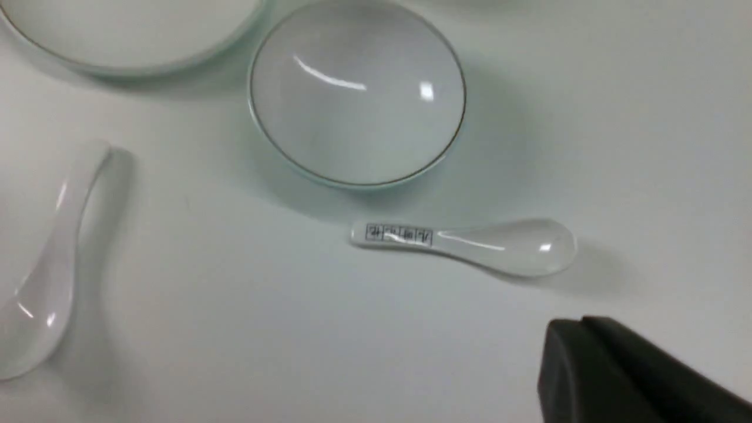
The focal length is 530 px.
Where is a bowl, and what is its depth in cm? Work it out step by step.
Pixel: (359, 91)
Opposite edges: (248, 94), (466, 94)
Size in the image = 466 - 248 = 218 px
True size: about 14.3 cm
Depth = focal length * true size / size in the image = 530 * 14.3 / 218 = 34.8 cm
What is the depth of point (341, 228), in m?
0.339
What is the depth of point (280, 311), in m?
0.320
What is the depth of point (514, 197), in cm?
35.9
